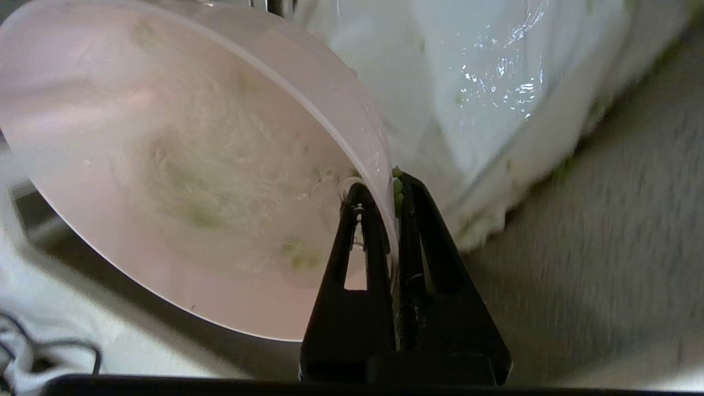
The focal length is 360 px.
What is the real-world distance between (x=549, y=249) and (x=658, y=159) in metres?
0.092

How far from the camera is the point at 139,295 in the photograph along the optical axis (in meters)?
0.344

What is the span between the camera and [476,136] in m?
0.314

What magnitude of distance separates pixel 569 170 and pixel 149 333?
40.5cm

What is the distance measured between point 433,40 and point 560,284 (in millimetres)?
202

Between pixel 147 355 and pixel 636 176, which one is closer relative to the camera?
pixel 636 176

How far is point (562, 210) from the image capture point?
281 mm

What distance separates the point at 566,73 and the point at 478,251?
0.608 feet

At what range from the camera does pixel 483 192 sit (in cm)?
34.3

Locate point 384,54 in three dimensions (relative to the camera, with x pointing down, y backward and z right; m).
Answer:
(-0.121, -0.297, 0.025)

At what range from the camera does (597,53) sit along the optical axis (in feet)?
0.845

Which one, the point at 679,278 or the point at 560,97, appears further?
the point at 560,97

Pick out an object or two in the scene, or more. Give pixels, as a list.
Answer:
- bowl [182, 165]

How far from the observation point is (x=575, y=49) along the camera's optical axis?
0.852ft

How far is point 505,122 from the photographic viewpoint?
0.301m

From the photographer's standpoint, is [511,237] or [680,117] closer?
[680,117]

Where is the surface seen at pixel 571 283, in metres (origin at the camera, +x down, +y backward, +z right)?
(0.054, -0.230, 0.140)

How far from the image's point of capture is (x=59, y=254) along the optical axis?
0.340 metres
